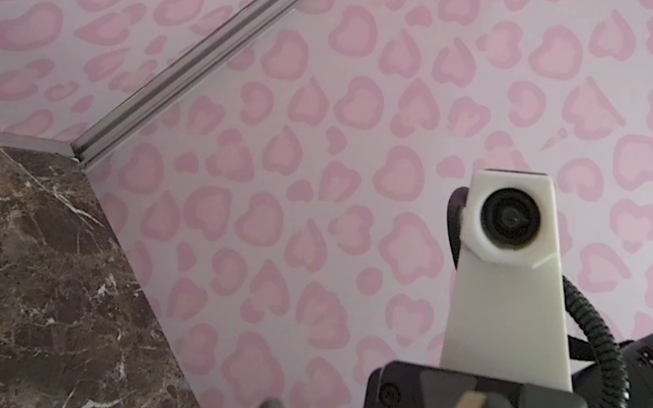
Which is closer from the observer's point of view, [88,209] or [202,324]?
[88,209]

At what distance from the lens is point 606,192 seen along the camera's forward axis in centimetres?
72.0

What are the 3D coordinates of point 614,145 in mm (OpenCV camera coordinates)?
(381, -73, 716)

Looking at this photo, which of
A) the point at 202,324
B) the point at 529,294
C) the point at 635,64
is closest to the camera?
the point at 529,294

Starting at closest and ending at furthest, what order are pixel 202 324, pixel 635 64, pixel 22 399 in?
pixel 22 399, pixel 635 64, pixel 202 324

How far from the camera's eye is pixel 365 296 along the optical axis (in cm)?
79.6

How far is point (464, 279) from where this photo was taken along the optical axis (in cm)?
22.4

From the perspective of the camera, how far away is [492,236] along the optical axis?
0.713ft

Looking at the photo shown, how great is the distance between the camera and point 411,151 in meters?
0.78

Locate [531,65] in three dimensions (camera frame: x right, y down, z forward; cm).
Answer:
(28.1, -17.8, 73.6)

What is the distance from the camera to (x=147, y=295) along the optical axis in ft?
2.84

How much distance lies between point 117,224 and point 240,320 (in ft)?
0.74

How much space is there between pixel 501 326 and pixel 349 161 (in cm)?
59.1

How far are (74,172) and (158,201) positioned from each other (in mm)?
121

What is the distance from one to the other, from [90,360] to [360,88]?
0.44m

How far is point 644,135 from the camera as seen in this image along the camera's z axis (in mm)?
708

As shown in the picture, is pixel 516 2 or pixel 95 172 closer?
pixel 516 2

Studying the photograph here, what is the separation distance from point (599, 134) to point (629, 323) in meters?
0.23

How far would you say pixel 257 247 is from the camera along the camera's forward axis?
0.83 metres

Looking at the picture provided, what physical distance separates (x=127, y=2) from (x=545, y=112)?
0.54 metres

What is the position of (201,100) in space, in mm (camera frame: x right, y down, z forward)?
(-182, -149, 850)

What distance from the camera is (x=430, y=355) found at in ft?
2.54

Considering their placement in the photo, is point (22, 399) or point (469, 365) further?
point (22, 399)
